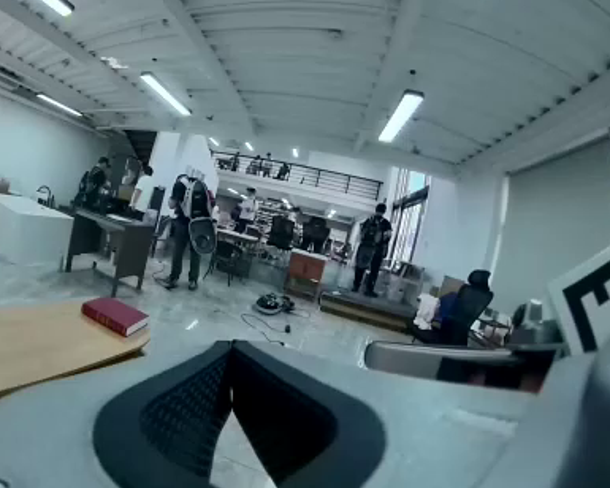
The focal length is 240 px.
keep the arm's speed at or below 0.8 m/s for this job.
depth of the surface at (x=163, y=228)
Answer in feet. No need to be exact. -> Approximately 14 feet.
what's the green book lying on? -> the book is actually red, and it's lying on a light wooden tabletop.
Quick one: depth of the book seen at (x=114, y=316) (feet)? No need to be exact. -> Maybe 3 feet.
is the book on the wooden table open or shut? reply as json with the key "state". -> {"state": "shut"}
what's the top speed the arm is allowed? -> 0.8 m/s
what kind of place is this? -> it's a big indoor workspace with desks, people standing around and a railed upper level.
I want to know how far the surface at (x=312, y=228) is from the camera. Answer in feet. No need to be exact. -> The surface at (x=312, y=228) sits about 16 feet away.
camera distance: the table seen at (x=35, y=350) less than the surface at (x=254, y=235)? -> Yes
